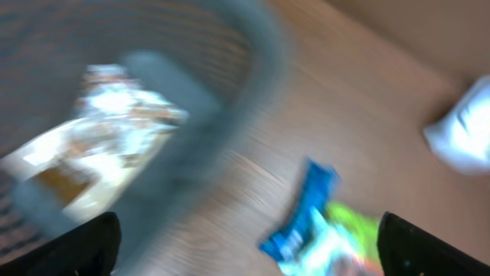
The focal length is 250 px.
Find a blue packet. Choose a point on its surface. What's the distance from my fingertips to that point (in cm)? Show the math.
Where the fingertips would meet: pixel (244, 226), depth ≈ 9.5 cm
Blue packet: pixel (286, 241), depth ≈ 44.1 cm
Forward = object depth - fingertip depth = 44.1 - 9.5 = 34.6 cm
Right of the fingertips ≈ 7.1 cm
Down from the fingertips ≈ 14.9 cm
Straight-line distance = √(forward² + right² + down²) = √(34.6² + 7.1² + 14.9²) = 38.3 cm
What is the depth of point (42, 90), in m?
0.455
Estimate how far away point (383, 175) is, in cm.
47.5
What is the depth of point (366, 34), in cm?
50.5
